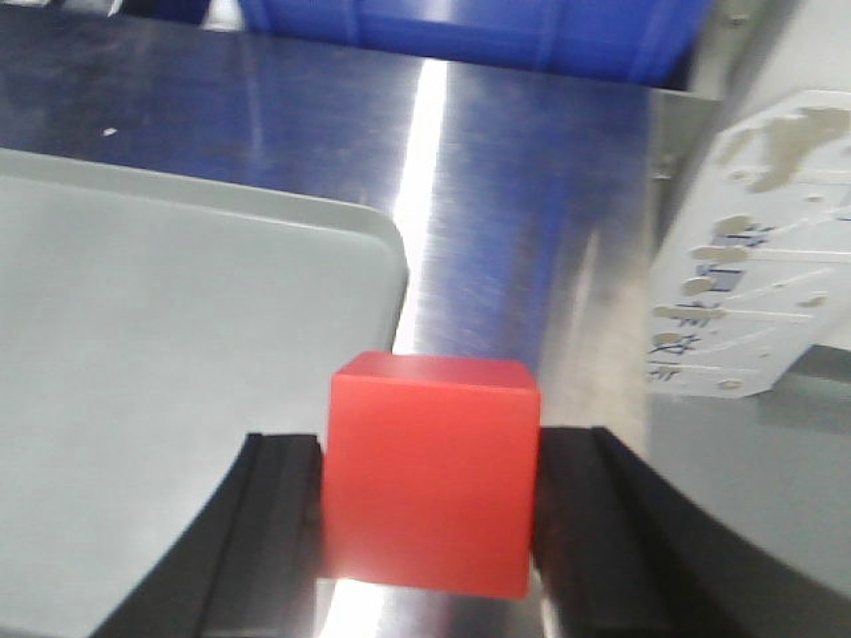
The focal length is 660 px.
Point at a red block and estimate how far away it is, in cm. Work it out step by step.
Position in the image: (432, 455)
Endpoints: (421, 587), (438, 356)
Span in the image = √((438 − 421)² + (587 − 356)²) = 232 px
Physical span ≈ 4.0 cm
Distance from the camera = focal length × physical span ÷ span in the image = 660 × 4.0 ÷ 232 = 11.4 cm
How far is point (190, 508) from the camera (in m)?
0.304
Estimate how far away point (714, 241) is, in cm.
84.0
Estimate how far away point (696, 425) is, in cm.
117.2
